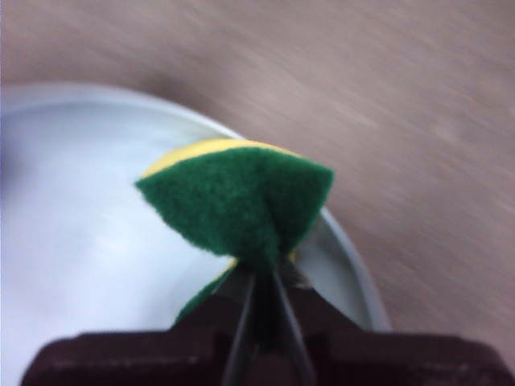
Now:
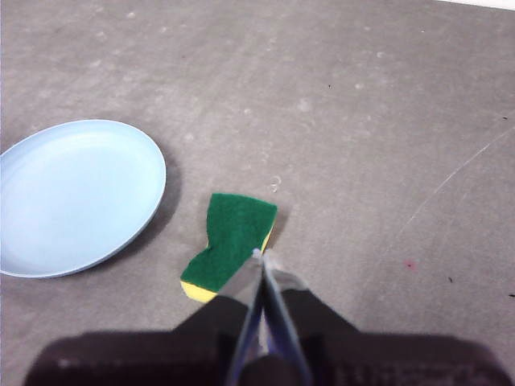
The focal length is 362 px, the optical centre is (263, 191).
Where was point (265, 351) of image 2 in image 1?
moved
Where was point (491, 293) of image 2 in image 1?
out of view
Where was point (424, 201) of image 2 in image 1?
out of view
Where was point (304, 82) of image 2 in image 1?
[454, 91]
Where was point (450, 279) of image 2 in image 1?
out of view
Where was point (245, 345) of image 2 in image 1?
on the gripper
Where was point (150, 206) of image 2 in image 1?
hidden
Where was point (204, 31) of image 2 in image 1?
out of view
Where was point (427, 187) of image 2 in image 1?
out of view
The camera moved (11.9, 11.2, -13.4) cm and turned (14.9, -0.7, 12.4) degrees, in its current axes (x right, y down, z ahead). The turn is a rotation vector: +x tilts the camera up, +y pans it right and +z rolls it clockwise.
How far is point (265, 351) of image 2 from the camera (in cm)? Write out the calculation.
Same point in image 1: it moved, so can't triangulate
Estimated depth ≈ 12.3 cm
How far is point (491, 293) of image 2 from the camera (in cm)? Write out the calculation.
Same point in image 1: out of view, so can't triangulate
Estimated depth ≈ 32.8 cm
